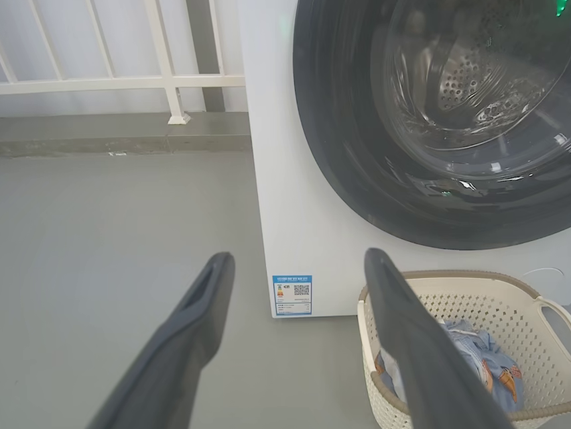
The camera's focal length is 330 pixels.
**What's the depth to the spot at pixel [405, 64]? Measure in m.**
approx. 0.375 m

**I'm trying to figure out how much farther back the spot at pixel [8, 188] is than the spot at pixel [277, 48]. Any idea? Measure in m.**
approx. 0.698 m

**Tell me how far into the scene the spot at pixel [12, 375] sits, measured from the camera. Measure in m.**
approx. 0.563 m

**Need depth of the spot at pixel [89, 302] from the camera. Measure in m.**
approx. 0.682 m

